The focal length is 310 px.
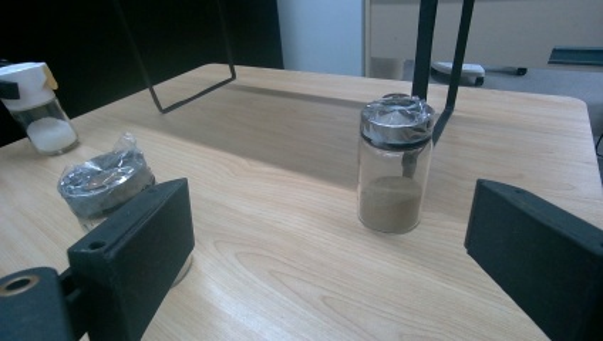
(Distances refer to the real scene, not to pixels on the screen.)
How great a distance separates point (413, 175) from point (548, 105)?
0.390 metres

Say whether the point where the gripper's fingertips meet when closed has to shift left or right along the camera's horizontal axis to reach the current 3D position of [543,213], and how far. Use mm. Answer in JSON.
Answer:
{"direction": "right", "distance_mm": 46}

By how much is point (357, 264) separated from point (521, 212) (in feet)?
0.742

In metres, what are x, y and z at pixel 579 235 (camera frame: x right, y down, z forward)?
(0.056, 0.013, 0.062)

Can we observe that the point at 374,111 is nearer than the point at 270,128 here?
Yes

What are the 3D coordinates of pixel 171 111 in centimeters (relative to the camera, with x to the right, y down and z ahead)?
(-28.8, -13.2, 68.4)

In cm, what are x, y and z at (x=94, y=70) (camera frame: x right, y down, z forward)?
(-70.9, -34.6, 105.5)

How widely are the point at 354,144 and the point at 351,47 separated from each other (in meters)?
1.503

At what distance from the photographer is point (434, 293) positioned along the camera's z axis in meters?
0.252

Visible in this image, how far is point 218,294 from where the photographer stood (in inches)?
10.91

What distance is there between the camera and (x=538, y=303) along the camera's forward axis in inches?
2.75

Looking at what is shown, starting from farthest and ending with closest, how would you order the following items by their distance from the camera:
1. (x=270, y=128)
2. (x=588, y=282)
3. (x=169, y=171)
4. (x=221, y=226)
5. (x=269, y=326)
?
(x=270, y=128) > (x=169, y=171) > (x=221, y=226) > (x=269, y=326) > (x=588, y=282)

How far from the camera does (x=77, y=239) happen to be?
14.03 inches

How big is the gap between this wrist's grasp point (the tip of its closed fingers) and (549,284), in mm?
67

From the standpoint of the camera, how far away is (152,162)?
49.8 centimetres

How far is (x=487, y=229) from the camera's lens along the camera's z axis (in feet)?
0.274

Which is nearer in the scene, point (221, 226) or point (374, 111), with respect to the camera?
point (374, 111)

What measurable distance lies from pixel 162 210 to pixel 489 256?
87 millimetres

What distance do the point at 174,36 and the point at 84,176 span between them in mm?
1241

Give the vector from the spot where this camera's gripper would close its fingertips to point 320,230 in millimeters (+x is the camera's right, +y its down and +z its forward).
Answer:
(12, 56, 214)

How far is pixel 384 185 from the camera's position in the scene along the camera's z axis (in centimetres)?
27.8

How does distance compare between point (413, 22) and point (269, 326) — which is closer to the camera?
point (269, 326)

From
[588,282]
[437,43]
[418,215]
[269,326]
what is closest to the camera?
[588,282]

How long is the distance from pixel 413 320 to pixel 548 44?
1.529 meters

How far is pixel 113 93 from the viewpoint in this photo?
1.121m

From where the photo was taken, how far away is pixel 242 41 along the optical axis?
1625mm

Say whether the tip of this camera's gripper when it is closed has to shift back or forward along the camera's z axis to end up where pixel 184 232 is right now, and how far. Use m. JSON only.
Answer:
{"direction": "back", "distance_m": 0.024}
